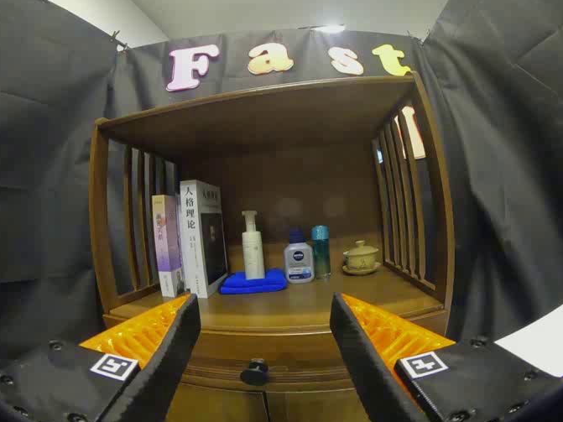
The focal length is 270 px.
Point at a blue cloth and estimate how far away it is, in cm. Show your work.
Pixel: (272, 283)
Edges: (222, 285), (285, 278)
Size in pixels = sqrt((285 - 222)^2 + (285 - 278)^2) = 63 px
Physical size: about 12.6 cm
Distance = focal length * physical size / size in pixels = 270 * 12.6 / 63 = 54.0 cm
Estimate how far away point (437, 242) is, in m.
0.332
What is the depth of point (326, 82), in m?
0.376
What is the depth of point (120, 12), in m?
1.642
